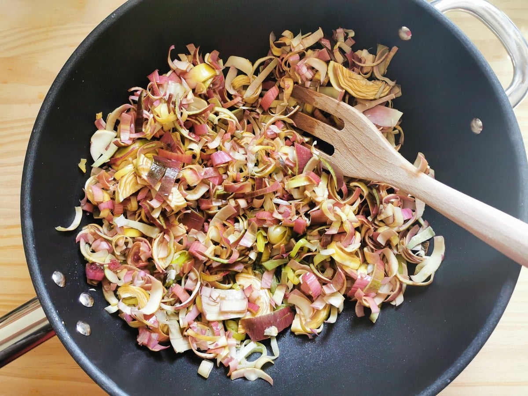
<question>Tell me the distance from the viewpoint to the chopped vegetable pile at (247, 205).</question>
<answer>It's roughly 325 millimetres from the lens.</answer>
<question>How wide does the chopped vegetable pile at (247, 205) measure?</question>
<answer>Probably around 215 millimetres.</answer>
